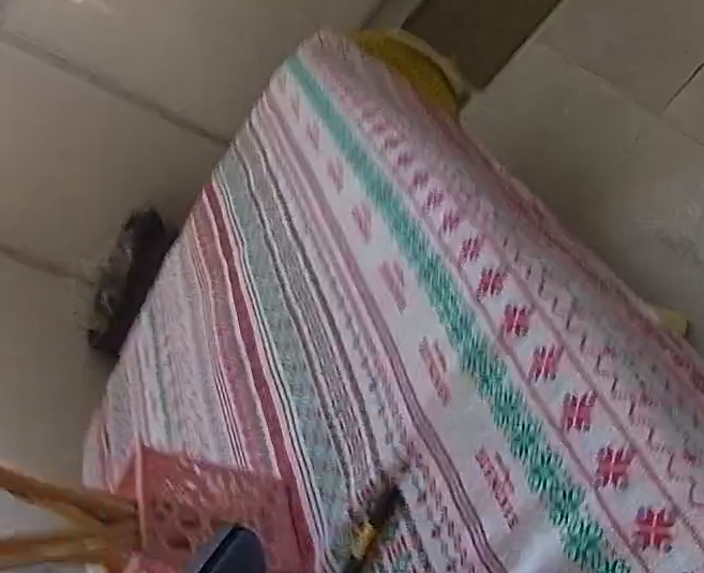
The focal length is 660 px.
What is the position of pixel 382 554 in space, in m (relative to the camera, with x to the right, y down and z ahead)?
(0.011, 0.132, 0.312)

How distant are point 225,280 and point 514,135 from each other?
462 millimetres

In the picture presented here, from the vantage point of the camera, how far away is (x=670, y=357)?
25.8cm

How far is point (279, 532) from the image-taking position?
37.9cm

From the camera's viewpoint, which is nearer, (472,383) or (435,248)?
(472,383)

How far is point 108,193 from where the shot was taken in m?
1.272

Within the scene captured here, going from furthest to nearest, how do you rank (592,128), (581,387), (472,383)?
(592,128), (472,383), (581,387)

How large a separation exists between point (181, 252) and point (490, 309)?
0.501 meters

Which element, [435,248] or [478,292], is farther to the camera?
[435,248]

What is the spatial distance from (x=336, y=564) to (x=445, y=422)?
0.107 meters

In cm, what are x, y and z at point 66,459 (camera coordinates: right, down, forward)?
(-47.6, 25.9, 97.9)

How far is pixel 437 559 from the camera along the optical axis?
10.97 inches

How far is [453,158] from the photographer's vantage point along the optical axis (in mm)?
433

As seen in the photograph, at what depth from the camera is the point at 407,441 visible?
319 mm

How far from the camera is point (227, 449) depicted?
49.8 cm

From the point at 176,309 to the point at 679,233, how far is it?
52.1 cm

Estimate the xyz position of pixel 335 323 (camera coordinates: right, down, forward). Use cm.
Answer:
(-1.0, 2.3, 42.0)

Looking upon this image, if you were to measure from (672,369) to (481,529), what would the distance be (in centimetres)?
10.6

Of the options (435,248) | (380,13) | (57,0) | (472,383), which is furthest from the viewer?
(380,13)

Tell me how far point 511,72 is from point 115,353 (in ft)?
2.896

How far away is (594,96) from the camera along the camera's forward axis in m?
0.761

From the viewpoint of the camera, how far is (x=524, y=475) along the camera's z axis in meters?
0.253

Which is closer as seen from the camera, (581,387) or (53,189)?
(581,387)
